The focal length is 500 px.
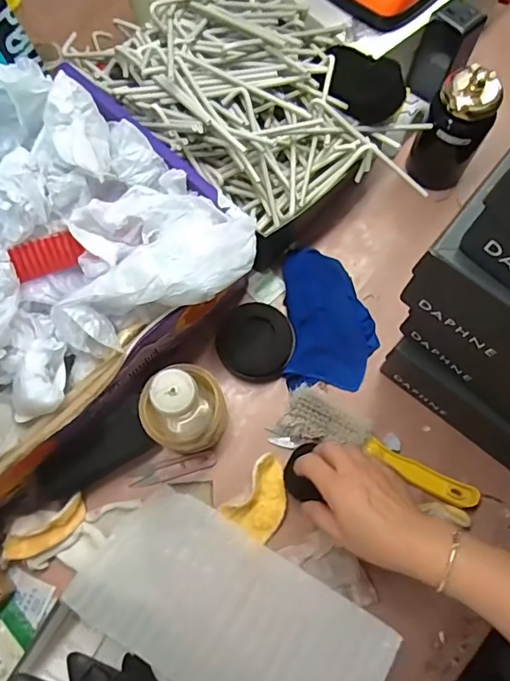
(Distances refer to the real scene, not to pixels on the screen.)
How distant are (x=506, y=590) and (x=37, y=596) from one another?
46.4cm

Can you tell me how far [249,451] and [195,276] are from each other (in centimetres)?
24.4

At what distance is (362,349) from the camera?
0.614m

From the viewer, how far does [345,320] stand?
615 mm

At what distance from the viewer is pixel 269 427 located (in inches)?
23.60

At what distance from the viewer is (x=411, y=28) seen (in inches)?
24.36

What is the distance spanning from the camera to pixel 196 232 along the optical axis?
45.6 cm

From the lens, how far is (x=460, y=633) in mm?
533

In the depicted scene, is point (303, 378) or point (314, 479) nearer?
point (314, 479)

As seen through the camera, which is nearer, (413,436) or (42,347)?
(42,347)

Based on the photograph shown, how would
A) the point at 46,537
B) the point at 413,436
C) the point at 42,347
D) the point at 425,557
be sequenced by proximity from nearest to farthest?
1. the point at 425,557
2. the point at 42,347
3. the point at 46,537
4. the point at 413,436

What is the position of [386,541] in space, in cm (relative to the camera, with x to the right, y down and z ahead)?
(10.9, 16.6, 41.6)

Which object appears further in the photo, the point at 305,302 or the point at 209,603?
the point at 305,302

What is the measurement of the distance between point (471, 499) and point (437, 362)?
0.167 meters

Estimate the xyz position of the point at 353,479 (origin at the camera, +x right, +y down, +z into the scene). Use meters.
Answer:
(0.088, 0.124, 0.449)

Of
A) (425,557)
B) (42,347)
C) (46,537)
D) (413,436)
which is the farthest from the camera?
(413,436)

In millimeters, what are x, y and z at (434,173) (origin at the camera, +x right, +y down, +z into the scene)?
(244, -227, 684)

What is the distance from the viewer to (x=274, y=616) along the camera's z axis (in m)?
0.457

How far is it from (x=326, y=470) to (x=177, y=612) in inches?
7.42

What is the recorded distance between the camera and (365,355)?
0.615m

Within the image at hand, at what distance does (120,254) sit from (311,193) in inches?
9.46

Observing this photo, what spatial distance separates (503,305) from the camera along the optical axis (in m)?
0.353

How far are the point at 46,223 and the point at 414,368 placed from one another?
1.371 ft
